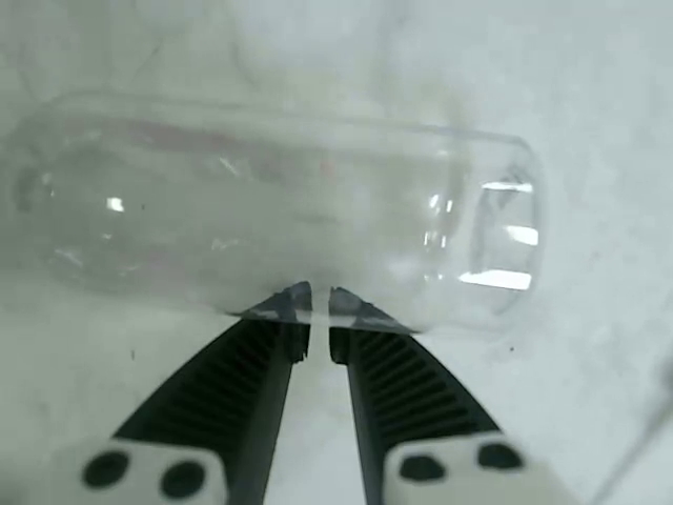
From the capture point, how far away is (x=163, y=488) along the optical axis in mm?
69

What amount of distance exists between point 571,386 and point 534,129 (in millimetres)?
76

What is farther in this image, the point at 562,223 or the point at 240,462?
the point at 562,223

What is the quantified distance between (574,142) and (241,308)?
96mm

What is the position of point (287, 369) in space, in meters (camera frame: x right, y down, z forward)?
(-0.015, 0.030, 0.122)

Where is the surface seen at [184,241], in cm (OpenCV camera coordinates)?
(-4.1, -0.3, 12.2)

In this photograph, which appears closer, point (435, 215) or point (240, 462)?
point (240, 462)

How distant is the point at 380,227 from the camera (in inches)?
4.81

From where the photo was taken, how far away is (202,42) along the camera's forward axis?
10.7 cm

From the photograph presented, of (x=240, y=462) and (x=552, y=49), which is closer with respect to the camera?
(x=240, y=462)

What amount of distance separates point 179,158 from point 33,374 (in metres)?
0.077

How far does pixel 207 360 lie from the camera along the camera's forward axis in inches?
4.06

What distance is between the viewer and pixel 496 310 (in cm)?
13.1

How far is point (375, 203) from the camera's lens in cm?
12.0

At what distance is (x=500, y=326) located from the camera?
0.133 m

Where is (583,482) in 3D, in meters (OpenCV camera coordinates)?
(0.076, 0.073, 0.151)

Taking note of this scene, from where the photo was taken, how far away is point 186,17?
0.347 ft

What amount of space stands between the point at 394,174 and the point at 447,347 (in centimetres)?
5.2

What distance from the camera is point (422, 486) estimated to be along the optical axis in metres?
0.071

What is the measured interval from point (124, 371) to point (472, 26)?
0.419ft

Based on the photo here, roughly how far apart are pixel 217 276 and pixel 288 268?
0.019 metres
